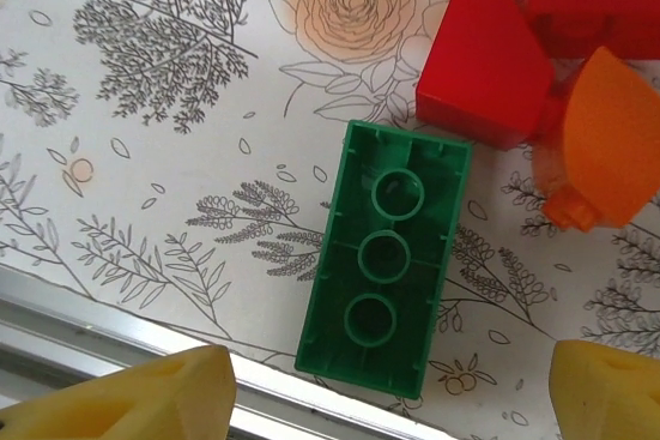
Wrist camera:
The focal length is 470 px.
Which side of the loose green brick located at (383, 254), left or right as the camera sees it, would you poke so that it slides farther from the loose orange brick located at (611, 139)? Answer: Right.
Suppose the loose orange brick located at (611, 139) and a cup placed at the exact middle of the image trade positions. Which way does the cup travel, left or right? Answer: Right.
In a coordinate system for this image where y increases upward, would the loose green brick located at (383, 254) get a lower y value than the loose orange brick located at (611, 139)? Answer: Yes.
